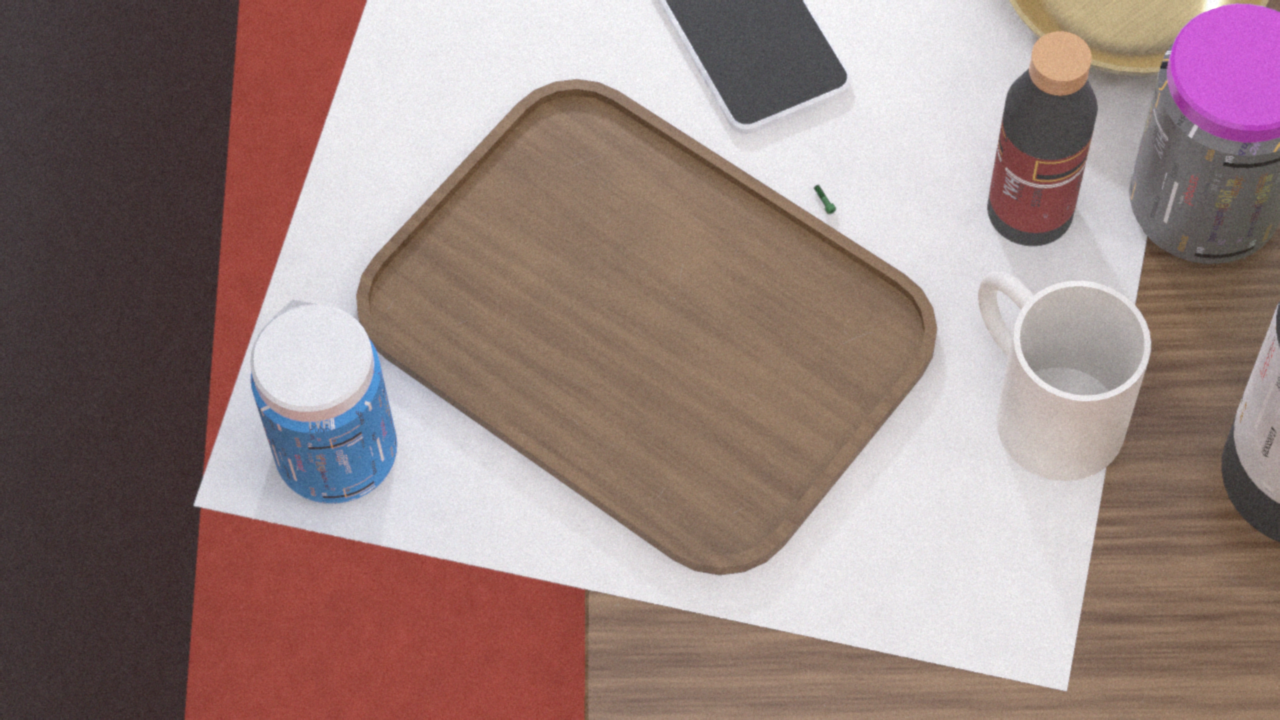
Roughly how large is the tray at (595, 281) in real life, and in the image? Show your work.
Real size ≈ 28.0 cm
Opposite edges: (447, 177), (852, 461)
Size in pixels = √((852 − 447)² + (461 − 177)²) = 495 px
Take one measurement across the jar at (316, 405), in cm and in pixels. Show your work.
Real size ≈ 6.3 cm
Opposite edges: (262, 422), (384, 385)
Size in pixels = √((384 − 262)² + (422 − 385)²) = 127 px
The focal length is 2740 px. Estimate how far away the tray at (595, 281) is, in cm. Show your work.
Distance from the camera = focal length × real size ÷ size in pixels = 2740 × 28.0 ÷ 495 = 155.0 cm
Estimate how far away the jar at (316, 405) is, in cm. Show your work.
Distance from the camera = focal length × real size ÷ size in pixels = 2740 × 6.3 ÷ 127 = 135.9 cm
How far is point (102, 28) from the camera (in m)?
1.939
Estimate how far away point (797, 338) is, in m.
1.472
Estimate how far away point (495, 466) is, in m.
1.444
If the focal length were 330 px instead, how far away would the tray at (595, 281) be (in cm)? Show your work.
Distance from the camera = focal length × real size ÷ size in pixels = 330 × 28.0 ÷ 495 = 18.7 cm
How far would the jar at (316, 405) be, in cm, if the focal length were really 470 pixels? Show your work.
Distance from the camera = focal length × real size ÷ size in pixels = 470 × 6.3 ÷ 127 = 23.3 cm
